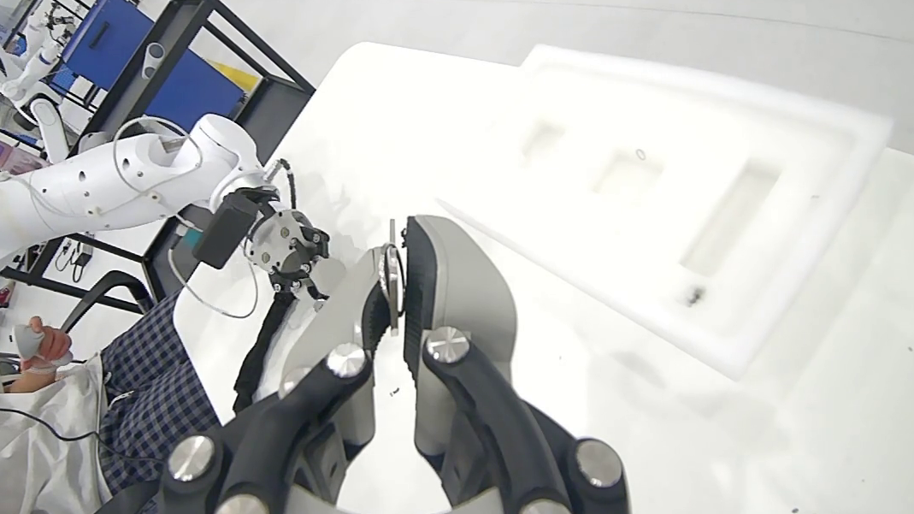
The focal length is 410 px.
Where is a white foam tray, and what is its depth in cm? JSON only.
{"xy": [731, 153], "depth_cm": 30.3}
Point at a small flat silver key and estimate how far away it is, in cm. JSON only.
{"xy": [390, 275], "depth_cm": 11.3}
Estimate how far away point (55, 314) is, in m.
2.58
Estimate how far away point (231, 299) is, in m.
0.64
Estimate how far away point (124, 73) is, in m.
1.09
